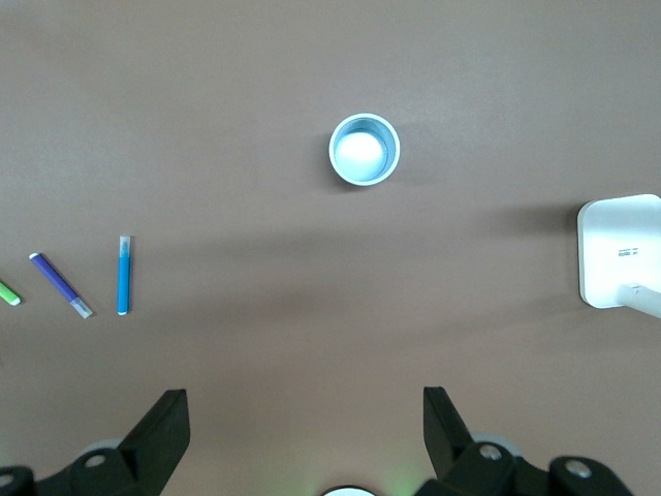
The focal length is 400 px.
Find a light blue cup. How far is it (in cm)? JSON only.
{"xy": [364, 149], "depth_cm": 58.8}
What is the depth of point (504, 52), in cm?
57.0
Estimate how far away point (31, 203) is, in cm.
63.3
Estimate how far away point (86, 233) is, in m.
0.64
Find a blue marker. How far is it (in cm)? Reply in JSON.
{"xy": [46, 269], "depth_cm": 64.2}
